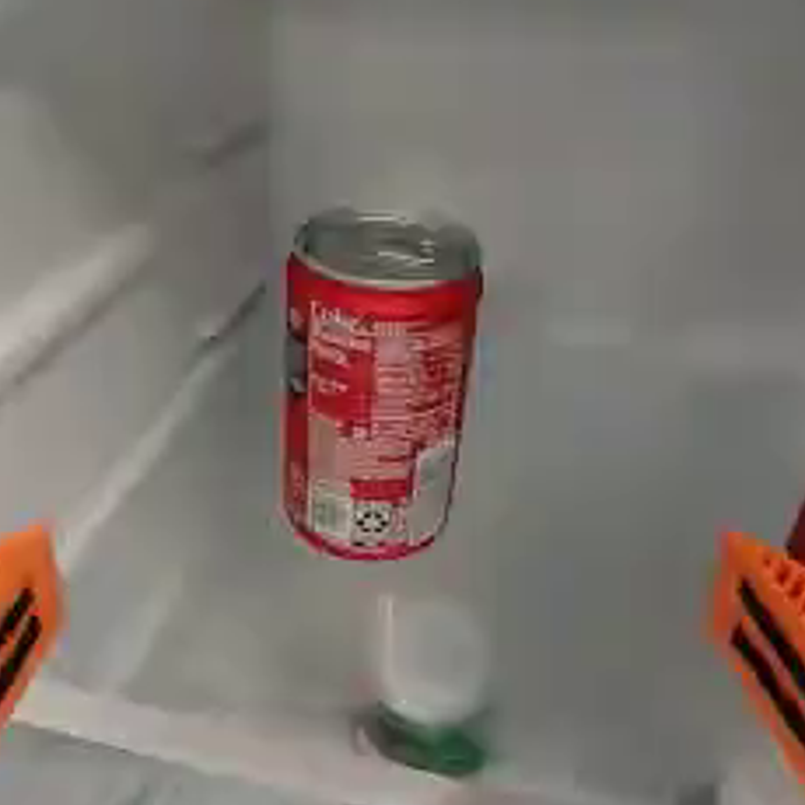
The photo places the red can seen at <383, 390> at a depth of 23.8 cm.
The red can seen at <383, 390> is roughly 5.6 cm across.
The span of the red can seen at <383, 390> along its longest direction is 10.9 cm.
